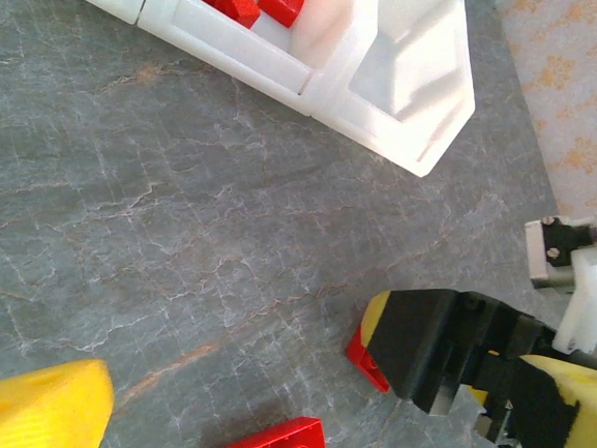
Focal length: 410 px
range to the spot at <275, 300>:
258 mm
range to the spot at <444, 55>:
354 mm
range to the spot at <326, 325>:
275 mm
